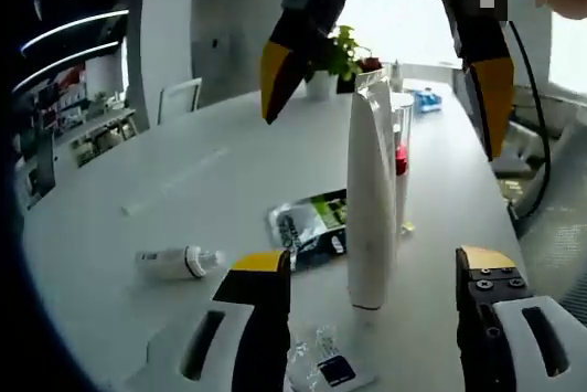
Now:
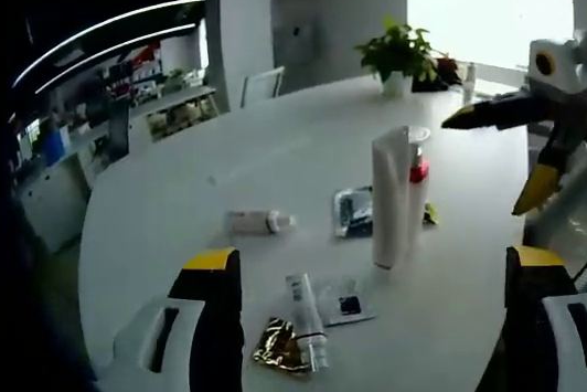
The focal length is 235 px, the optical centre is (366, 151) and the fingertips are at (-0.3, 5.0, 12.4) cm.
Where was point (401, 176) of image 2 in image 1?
[390, 163]
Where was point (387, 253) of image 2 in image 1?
[374, 285]
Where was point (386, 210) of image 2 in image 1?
[371, 218]
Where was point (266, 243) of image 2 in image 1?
[190, 293]
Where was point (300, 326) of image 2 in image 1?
out of view
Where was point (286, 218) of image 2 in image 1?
[211, 255]
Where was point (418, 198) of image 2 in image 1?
[400, 199]
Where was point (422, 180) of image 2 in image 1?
[404, 171]
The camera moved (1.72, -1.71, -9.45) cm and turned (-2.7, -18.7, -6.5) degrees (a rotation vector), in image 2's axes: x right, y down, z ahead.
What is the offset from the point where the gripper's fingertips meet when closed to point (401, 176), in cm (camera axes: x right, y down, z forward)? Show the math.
In image 1: (390, 163)
Lens distortion: small
Without the rotation = (390, 163) rotated by (2.7, 18.7, 6.5) degrees = (472, 160)
Parallax in x = 472 − 401 = 71 px
Pixels from centre = 472 − 366 = 106 px
Depth = (focal length × move right − pixels from centre × move ahead) ÷ parallax = (235 × 1.72 − 106 × (-9.45)) ÷ 71 = (404.2 − (-1001.7)) ÷ 71 = 1405.9 ÷ 71 = 19.8 cm
Right of the camera = (x − centre x) × depth ÷ focal length = (401 − 366) × 19.8 ÷ 235 = 2.9 cm
Down from the camera = (y − centre y) × depth ÷ focal length = (176 − 151) × 19.8 ÷ 235 = 2.1 cm
From the fingertips = (right, down, depth) − fingertips = (2.9, 2.1, 19.8) − (-0.3, 5.0, 12.4) = (3.2, -2.9, 7.4) cm
Between the fingers? no
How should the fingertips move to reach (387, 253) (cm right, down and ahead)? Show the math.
In image 1: (374, 285)
Lens distortion: large, but it mostly cancels out here
Without the rotation = (374, 285) rotated by (2.7, 18.7, 6.5) degrees = (437, 282)
Parallax in x = 437 − 387 = 50 px
Pixels from centre = 437 − 366 = 71 px
Depth = (focal length × move right − pixels from centre × move ahead) ÷ parallax = (235 × 1.72 − 71 × (-9.45)) ÷ 50 = (404.2 − (-670.95)) ÷ 50 = 1075.15 ÷ 50 = 21.5 cm
Right of the camera ≈ 2.1 cm
Down from the camera ≈ 10.1 cm
From the fingertips = (right, down, depth) − fingertips = (2.1, 10.1, 21.5) − (-0.3, 5.0, 12.4) = (2.4, 5.1, 9.1) cm
Between the fingers? no
